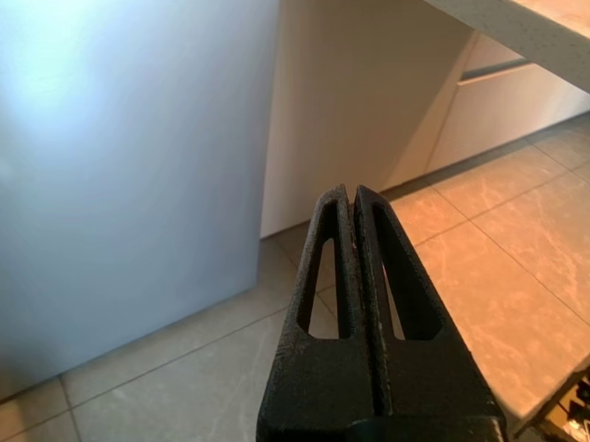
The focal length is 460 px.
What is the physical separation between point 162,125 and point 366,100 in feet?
1.661

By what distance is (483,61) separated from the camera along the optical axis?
1160 millimetres

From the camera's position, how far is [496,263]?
4.190 ft

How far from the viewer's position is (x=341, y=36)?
33.56 inches

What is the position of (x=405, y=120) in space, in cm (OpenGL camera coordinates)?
(28.0, 25.7, -114.5)

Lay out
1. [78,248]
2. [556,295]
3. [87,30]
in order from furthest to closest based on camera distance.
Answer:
1. [556,295]
2. [78,248]
3. [87,30]

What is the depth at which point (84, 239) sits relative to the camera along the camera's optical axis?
746 mm

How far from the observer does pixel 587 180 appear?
1.562 m

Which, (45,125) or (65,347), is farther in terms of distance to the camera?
(65,347)

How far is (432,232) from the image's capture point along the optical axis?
1.342 metres

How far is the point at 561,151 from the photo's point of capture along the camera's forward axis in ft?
5.459

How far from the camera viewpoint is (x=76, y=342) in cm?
91.0

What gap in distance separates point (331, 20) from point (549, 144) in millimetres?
1264

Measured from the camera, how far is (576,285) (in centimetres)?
124.0

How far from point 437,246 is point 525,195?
426 mm

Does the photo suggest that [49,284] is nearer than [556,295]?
Yes

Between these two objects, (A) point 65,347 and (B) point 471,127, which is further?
(B) point 471,127

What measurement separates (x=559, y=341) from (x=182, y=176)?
3.262ft

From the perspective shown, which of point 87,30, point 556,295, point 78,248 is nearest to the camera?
point 87,30

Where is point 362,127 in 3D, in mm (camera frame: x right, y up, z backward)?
(158, 221, -1067)

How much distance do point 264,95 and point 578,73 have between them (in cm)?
48.4

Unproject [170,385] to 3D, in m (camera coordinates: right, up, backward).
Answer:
(-0.259, -0.344, -0.967)

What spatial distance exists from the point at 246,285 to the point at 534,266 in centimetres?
82.0
